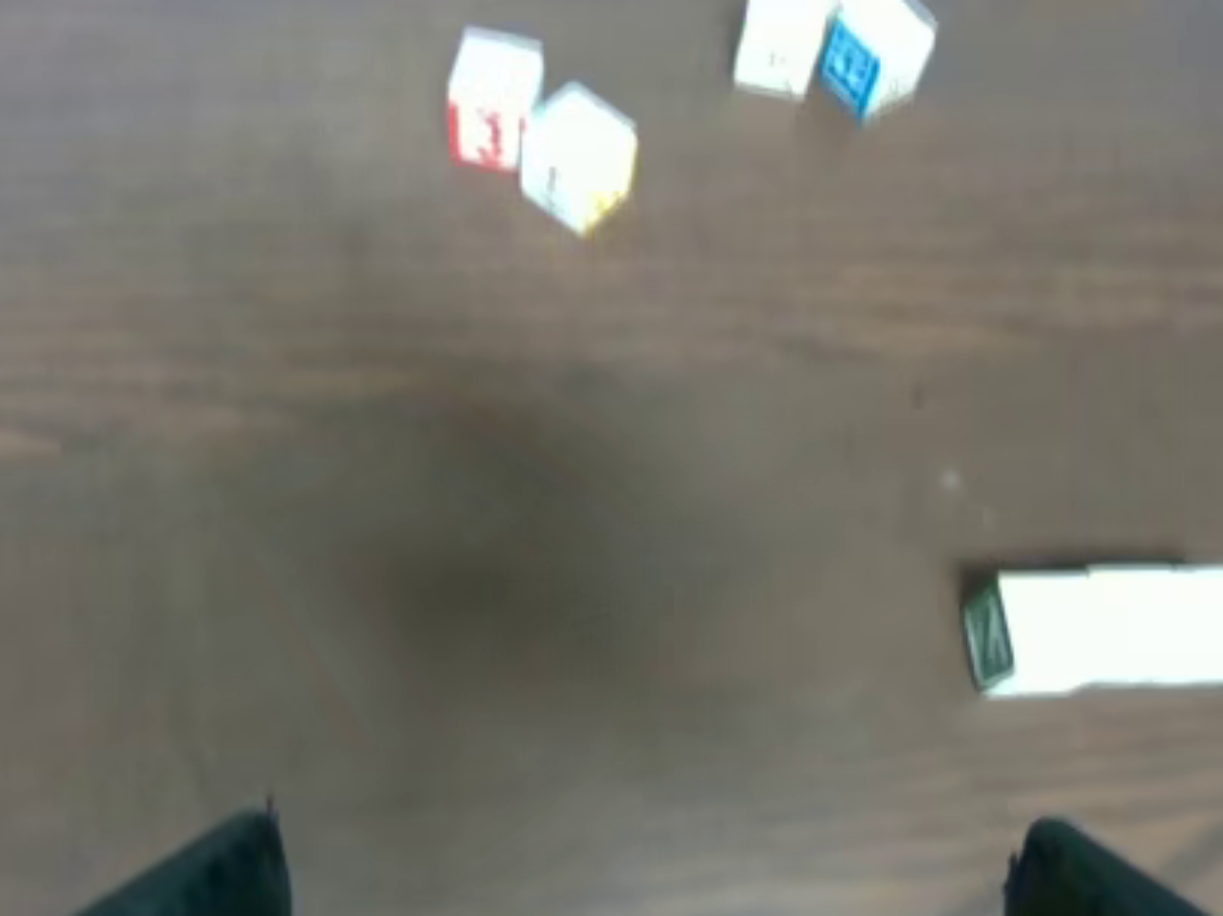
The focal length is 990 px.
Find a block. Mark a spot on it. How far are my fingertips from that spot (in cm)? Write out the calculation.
Where the fingertips would meet: pixel (641, 869), depth ≈ 9.5 cm
Block: pixel (499, 62), depth ≈ 35.5 cm
Forward = object depth - fingertip depth = 35.5 - 9.5 = 26.0 cm
Right of the fingertips ≈ -5.4 cm
Down from the fingertips ≈ -19.9 cm
Straight-line distance = √(forward² + right² + down²) = √(26.0² + (-5.4)² + (-19.9)²) = 33.2 cm
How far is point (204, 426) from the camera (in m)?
0.319
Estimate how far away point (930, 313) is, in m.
0.374
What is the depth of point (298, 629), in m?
0.297
